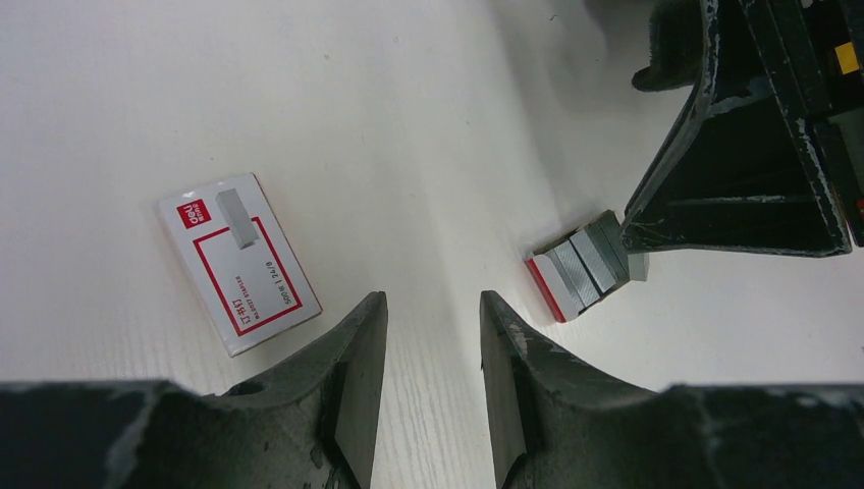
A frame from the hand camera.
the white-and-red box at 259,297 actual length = 0.068 m.
